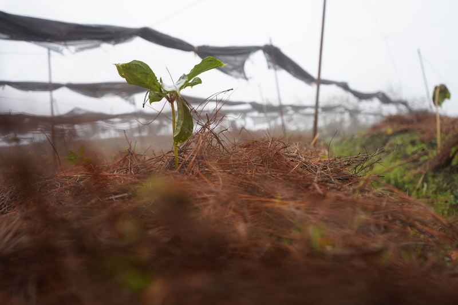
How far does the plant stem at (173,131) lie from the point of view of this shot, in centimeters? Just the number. 50.5
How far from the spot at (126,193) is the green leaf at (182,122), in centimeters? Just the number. 14.2
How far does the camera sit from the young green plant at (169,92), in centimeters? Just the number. 48.8
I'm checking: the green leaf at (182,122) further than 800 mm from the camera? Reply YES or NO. NO
